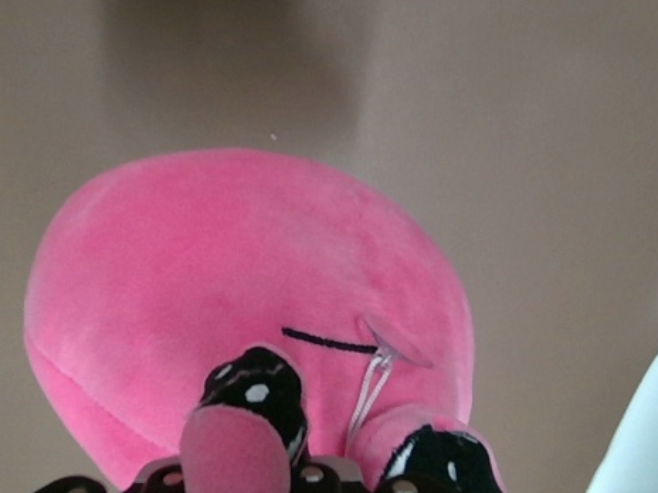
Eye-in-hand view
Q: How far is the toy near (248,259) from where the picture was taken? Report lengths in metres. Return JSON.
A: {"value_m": 0.262}
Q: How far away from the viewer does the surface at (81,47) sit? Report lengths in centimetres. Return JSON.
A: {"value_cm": 42.1}
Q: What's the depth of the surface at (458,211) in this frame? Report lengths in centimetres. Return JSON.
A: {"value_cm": 50.7}
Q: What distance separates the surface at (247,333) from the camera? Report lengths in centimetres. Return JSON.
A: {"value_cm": 23.7}
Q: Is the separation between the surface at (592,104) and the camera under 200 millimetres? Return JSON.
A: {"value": false}
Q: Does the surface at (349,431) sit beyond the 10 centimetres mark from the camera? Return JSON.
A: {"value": true}
